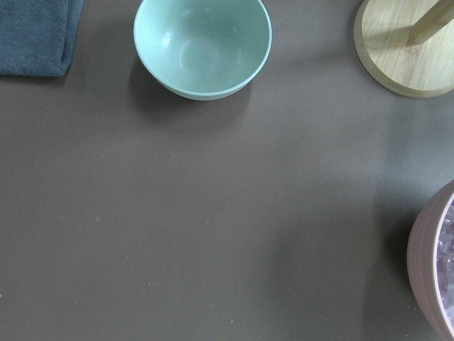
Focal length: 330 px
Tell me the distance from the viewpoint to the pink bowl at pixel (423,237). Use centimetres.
27.6

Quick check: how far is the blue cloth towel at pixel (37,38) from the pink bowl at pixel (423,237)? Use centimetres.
43.1

